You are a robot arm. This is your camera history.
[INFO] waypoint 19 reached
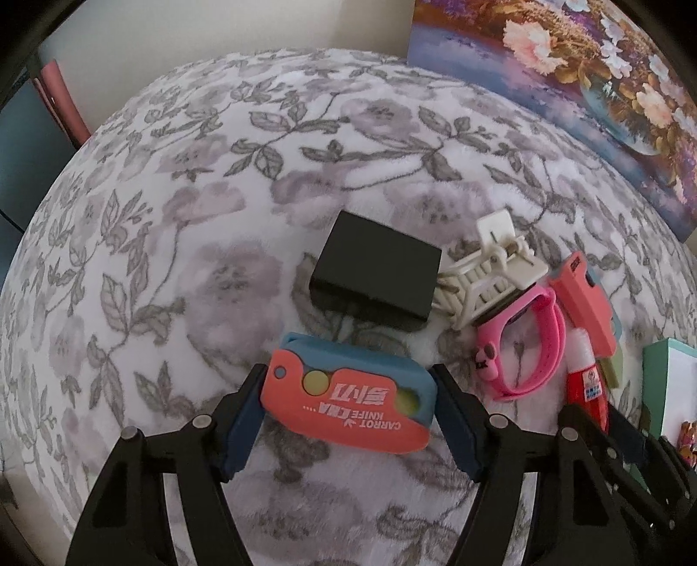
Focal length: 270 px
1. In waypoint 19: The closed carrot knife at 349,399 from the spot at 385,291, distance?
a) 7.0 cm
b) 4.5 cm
b) 4.5 cm
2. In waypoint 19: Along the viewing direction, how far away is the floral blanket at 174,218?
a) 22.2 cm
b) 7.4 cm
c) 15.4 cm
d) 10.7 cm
c) 15.4 cm
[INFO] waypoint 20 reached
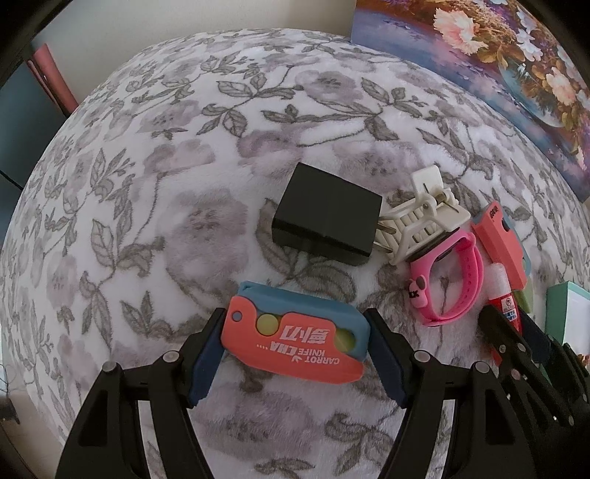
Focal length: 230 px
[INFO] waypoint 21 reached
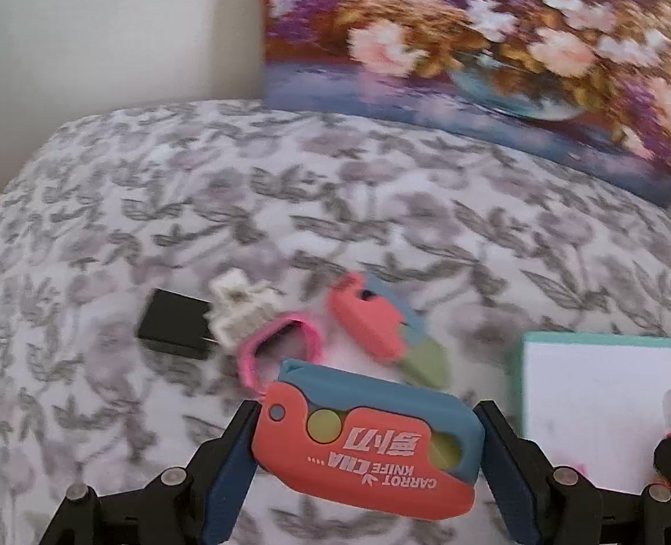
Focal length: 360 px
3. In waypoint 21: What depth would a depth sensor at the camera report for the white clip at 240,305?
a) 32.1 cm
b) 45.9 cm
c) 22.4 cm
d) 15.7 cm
c) 22.4 cm
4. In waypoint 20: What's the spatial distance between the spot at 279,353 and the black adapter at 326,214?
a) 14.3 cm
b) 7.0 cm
b) 7.0 cm
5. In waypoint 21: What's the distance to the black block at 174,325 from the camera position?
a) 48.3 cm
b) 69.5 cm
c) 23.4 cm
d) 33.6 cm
c) 23.4 cm
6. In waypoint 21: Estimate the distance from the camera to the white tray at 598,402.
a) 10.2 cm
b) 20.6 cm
b) 20.6 cm
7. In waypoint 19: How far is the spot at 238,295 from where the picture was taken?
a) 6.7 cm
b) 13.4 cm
b) 13.4 cm
